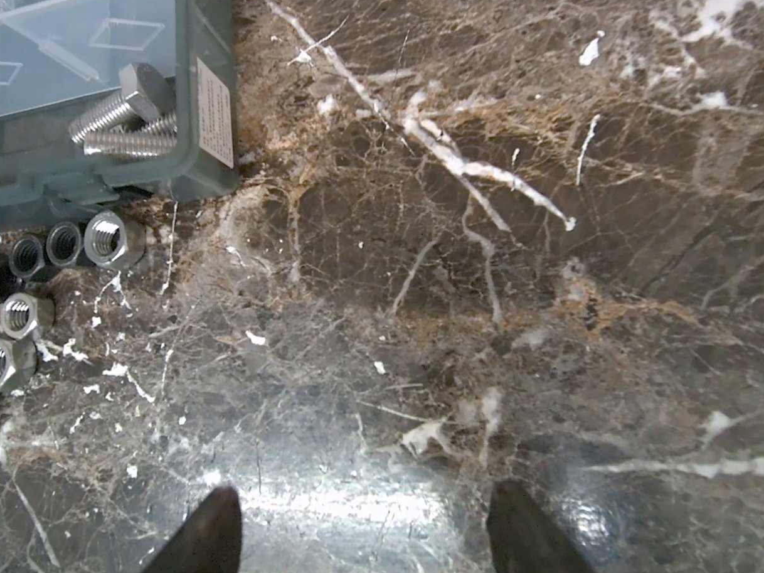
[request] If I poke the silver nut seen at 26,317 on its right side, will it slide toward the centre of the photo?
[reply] no
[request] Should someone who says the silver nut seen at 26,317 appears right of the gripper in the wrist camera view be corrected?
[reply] yes
